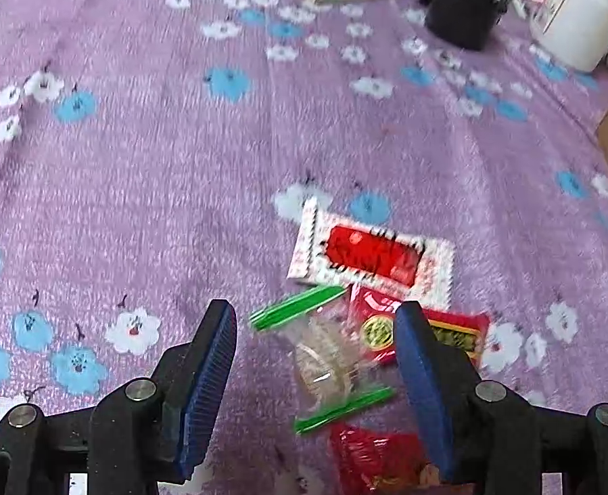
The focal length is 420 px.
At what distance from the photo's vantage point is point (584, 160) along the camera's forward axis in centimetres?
24.9

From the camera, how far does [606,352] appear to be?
177 millimetres

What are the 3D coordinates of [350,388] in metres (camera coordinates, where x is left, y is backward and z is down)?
(-0.017, -0.148, 0.052)

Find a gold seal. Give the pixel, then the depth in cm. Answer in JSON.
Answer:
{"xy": [379, 333], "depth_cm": 15.8}

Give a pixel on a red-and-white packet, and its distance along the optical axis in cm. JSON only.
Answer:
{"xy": [375, 259], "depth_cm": 17.2}

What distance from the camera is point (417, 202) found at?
0.203m

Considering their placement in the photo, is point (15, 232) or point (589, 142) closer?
point (15, 232)

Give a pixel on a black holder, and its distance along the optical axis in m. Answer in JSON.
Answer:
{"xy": [462, 5], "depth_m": 0.267}

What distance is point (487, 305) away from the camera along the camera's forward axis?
7.09 inches

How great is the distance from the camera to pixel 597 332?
0.599 feet

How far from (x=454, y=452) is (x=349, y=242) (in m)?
0.115

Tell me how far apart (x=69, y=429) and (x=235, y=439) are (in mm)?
76

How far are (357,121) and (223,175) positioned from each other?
8.2 cm

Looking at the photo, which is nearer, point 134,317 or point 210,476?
point 210,476

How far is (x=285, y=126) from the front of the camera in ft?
0.693

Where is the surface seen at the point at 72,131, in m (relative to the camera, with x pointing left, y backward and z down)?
(0.119, -0.183, -0.056)

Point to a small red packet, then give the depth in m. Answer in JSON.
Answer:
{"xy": [378, 462], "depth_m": 0.127}

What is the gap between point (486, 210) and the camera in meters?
0.205

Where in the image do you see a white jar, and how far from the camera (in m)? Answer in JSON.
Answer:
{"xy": [584, 19], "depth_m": 0.285}

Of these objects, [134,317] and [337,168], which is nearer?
[134,317]

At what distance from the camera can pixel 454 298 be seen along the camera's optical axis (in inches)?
7.09

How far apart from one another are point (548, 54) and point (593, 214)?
0.211 m
